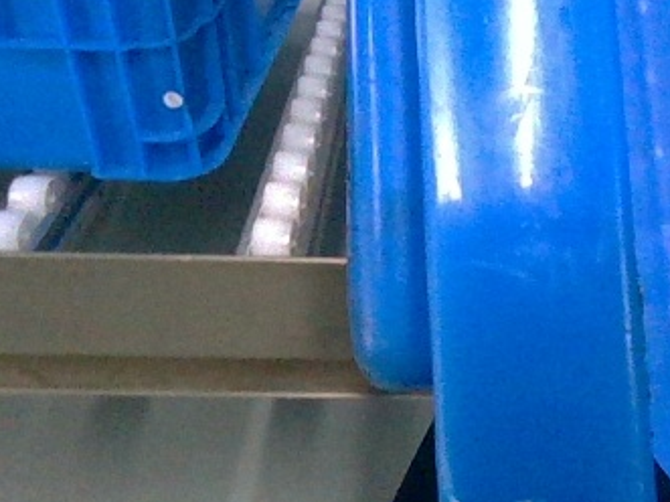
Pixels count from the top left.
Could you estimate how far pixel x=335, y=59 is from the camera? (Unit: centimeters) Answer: about 82.1cm
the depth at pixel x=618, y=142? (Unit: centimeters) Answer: about 6.5cm
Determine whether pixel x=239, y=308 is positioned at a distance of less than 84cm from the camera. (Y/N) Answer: Y
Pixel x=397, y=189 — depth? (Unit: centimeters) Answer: about 7.3cm
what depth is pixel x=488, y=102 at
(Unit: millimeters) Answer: about 67mm
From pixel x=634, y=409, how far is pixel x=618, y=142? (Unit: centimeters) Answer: about 2.2cm
